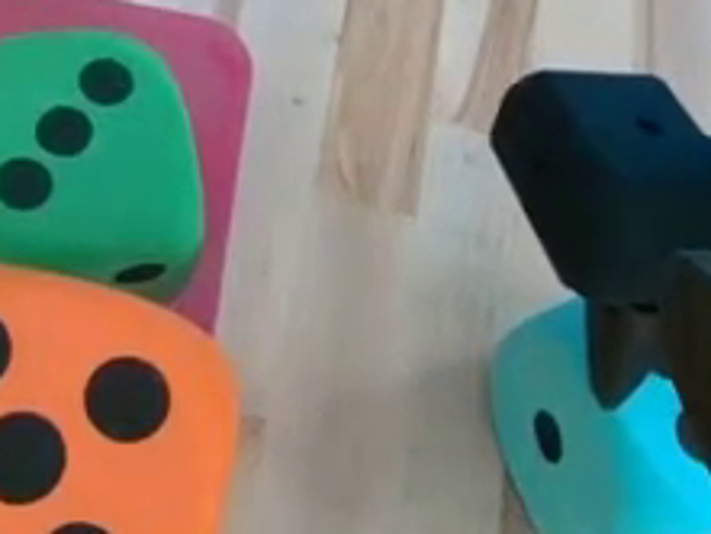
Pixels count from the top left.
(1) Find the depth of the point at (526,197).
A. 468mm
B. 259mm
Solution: B
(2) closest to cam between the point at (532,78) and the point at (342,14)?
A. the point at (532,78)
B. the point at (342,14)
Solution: A
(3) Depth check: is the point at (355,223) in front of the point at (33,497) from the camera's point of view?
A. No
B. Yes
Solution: A
